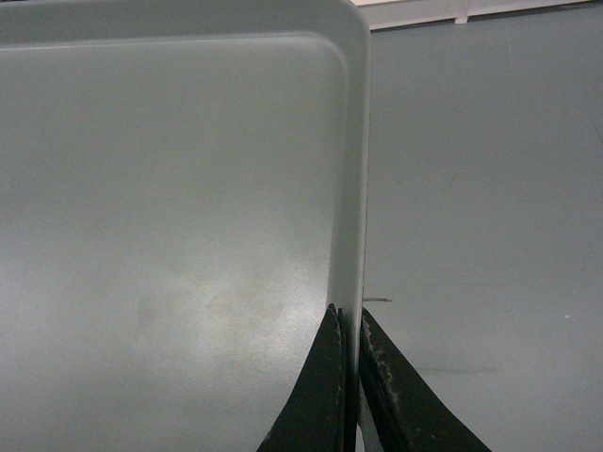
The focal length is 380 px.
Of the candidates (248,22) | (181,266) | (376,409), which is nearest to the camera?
(376,409)

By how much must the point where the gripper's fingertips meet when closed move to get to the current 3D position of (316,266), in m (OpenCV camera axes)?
(-0.006, -0.013, 0.013)

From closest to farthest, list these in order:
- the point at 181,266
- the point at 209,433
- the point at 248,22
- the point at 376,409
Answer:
the point at 376,409 < the point at 209,433 < the point at 181,266 < the point at 248,22

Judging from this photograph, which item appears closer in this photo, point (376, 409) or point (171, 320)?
point (376, 409)

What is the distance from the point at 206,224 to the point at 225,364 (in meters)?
0.045

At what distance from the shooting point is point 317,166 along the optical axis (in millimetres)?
130

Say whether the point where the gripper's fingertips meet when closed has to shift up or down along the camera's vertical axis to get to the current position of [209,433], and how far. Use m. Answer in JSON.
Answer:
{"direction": "down", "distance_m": 0.029}

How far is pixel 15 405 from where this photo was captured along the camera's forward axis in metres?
0.116

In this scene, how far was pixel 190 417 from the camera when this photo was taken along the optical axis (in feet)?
0.326

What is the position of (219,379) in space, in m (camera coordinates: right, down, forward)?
(-0.024, 0.040, 0.103)

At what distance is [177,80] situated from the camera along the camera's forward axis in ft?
0.507

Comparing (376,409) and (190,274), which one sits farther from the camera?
(190,274)

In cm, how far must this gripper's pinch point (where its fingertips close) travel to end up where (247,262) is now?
3.4

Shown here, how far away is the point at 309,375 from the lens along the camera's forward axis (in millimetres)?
73

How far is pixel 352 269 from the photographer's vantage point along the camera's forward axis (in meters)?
0.105

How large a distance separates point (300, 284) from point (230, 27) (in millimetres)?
117

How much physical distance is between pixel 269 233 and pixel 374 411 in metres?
0.062

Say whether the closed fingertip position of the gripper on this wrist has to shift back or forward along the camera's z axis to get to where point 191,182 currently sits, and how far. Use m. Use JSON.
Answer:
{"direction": "forward", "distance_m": 0.030}

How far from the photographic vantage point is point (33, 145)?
15.1 cm

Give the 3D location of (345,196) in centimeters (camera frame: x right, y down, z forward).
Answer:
(1.2, -1.2, 12.1)

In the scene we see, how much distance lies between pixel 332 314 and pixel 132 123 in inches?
4.44

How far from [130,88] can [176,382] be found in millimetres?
120

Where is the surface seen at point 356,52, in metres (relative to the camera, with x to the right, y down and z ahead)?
(0.019, -0.069, 0.145)

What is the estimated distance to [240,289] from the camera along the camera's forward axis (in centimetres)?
11.3

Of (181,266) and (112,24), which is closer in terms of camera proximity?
(181,266)

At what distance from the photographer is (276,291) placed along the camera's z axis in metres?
0.112

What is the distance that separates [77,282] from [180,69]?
94 mm
